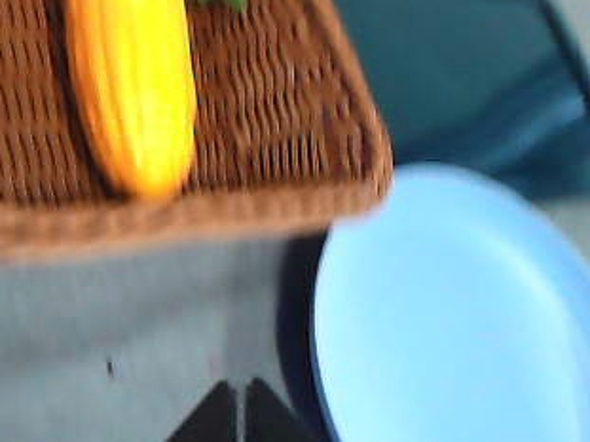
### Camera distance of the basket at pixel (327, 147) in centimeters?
36 centimetres

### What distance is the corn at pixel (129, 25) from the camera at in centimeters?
31 centimetres

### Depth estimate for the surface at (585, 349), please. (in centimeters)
46 centimetres

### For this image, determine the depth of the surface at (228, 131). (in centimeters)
38 centimetres

